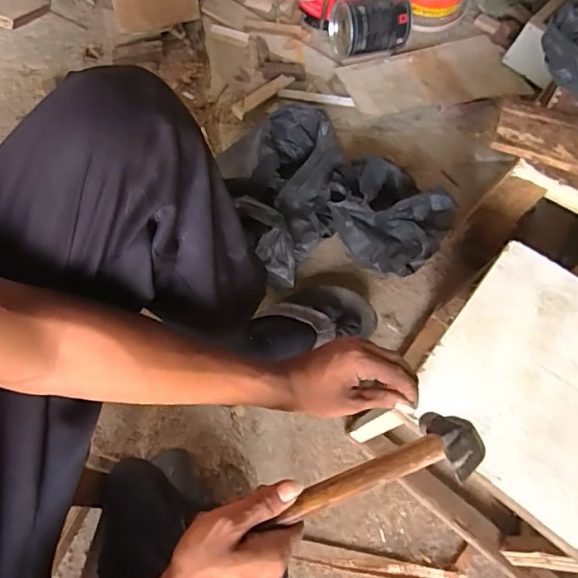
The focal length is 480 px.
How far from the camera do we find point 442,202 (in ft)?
2.388

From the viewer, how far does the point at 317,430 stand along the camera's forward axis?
723 mm

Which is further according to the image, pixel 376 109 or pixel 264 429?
pixel 376 109

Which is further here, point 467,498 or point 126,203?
point 467,498

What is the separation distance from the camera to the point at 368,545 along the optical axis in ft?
2.209

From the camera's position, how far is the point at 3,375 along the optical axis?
295 mm

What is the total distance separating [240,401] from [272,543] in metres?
0.117

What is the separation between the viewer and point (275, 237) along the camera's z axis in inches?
28.12

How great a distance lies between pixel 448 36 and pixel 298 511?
3.365ft

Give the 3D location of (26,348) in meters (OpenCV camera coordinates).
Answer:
(-0.172, 0.039, 0.294)

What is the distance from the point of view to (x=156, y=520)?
0.562 metres

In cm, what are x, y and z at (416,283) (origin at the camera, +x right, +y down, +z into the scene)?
(19.7, -1.3, 82.3)

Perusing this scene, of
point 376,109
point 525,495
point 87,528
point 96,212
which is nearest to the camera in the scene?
point 96,212

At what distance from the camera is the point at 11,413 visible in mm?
354

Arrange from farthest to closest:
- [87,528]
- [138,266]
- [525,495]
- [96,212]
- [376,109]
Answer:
1. [376,109]
2. [87,528]
3. [525,495]
4. [138,266]
5. [96,212]

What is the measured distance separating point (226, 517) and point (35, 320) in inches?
8.26

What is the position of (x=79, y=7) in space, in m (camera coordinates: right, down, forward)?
(-0.500, -0.673, 1.035)

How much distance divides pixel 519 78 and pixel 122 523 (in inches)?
40.96

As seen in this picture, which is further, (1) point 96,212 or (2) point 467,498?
(2) point 467,498

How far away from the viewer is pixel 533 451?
0.511m

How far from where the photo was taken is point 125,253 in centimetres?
36.5

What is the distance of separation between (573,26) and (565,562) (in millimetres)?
678

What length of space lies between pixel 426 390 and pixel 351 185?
1.224 ft
